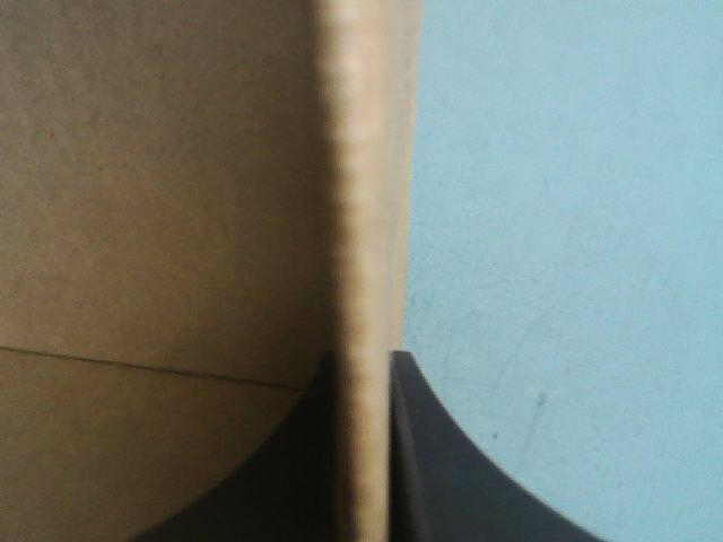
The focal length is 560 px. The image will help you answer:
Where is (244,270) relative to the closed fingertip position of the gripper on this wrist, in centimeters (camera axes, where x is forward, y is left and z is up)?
(7.0, 4.1, 2.3)

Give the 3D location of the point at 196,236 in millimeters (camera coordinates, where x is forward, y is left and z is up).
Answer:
(190, 56, 3)

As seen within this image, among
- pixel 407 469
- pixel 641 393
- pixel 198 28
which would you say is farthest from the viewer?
pixel 641 393

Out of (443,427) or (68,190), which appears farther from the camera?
(68,190)

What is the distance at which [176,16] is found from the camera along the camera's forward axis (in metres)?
0.17

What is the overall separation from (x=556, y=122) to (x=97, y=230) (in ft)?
1.04

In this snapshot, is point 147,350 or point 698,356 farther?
point 698,356

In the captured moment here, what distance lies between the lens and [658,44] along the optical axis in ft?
1.37

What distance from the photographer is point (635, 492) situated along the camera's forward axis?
357mm

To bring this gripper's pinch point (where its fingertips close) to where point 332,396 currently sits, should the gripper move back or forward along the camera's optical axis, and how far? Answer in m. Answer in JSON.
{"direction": "back", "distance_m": 0.026}

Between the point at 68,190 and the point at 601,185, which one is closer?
the point at 68,190

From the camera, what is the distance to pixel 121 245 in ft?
0.63

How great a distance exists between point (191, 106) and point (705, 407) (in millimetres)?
376

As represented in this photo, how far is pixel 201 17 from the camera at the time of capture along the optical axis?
165mm

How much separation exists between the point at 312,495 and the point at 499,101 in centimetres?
36.3

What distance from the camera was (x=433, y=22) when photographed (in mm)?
395

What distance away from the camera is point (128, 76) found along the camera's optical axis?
0.17 meters

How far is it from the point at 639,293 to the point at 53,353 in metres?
0.35

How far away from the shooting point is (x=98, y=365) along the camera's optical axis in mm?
209

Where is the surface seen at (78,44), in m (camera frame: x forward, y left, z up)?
(0.168, 0.084, 0.060)

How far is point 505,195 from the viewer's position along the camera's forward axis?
0.38 meters

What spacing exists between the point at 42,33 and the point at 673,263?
389mm

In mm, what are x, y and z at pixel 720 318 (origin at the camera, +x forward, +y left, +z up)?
(385, -246, -51)

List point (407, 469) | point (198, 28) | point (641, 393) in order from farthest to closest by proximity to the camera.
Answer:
1. point (641, 393)
2. point (198, 28)
3. point (407, 469)

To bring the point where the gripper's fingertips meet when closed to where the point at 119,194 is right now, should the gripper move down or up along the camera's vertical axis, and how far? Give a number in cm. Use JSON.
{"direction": "up", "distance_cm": 4.9}

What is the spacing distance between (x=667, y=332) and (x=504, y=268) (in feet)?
0.39

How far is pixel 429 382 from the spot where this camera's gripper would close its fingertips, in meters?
0.24
